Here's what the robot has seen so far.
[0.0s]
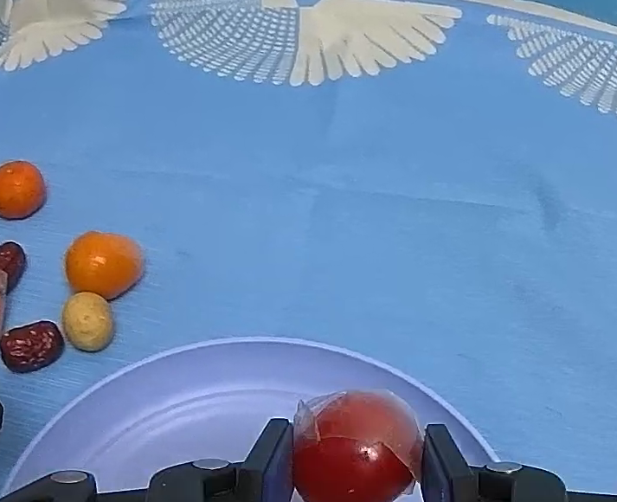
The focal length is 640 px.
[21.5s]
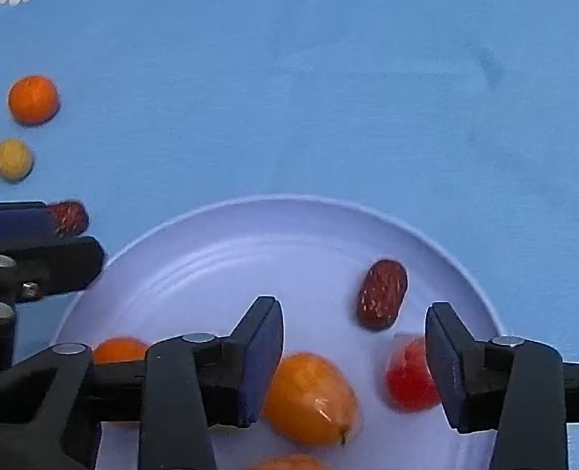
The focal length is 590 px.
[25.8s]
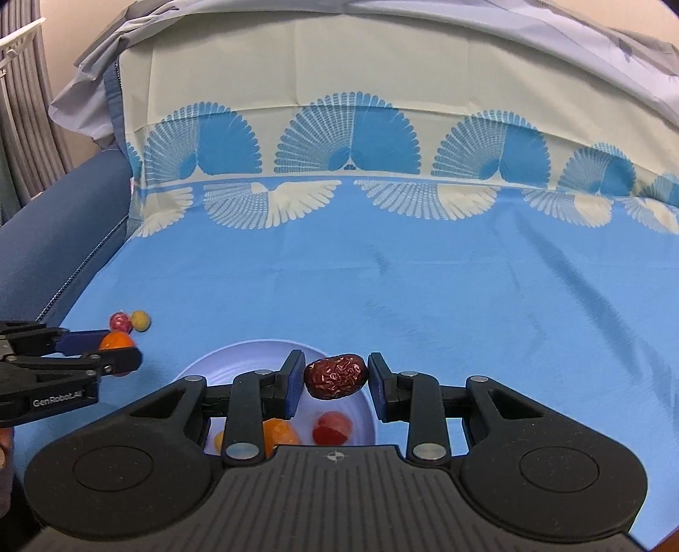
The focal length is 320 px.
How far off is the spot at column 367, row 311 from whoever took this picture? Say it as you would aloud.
Thirty-five centimetres

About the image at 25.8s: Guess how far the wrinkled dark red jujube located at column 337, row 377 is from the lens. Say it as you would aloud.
Thirteen centimetres

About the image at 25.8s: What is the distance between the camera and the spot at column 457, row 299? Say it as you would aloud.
Thirty-five centimetres

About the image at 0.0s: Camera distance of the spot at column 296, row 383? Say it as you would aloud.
Twenty-seven centimetres

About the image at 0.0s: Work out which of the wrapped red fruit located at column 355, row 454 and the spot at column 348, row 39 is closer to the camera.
The wrapped red fruit located at column 355, row 454

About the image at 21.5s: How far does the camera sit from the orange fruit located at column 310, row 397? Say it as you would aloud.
Twenty-two centimetres

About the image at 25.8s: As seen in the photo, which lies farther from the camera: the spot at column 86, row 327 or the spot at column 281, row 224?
The spot at column 281, row 224

